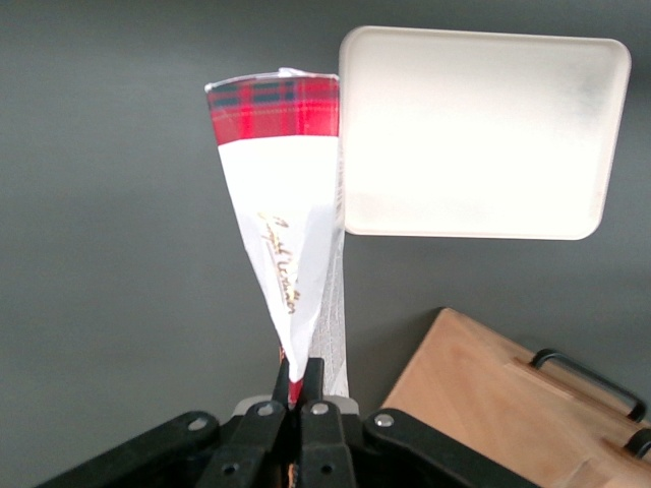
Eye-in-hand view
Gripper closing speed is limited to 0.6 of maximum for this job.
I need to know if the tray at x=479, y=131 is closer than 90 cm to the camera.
Yes
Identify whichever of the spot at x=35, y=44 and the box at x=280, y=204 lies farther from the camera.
The spot at x=35, y=44 is deeper.
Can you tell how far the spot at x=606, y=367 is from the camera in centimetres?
Looks like 63.1 cm.
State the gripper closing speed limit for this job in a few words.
0.6 of maximum
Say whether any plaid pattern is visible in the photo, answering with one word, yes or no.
Yes
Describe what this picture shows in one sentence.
A black gripper holds a folded white cloth-like item with a red plaid band and gold lettering over a grey surface, near a white rectangular tray and a wooden board or box with black handles.
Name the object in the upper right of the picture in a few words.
A white rectangular tray
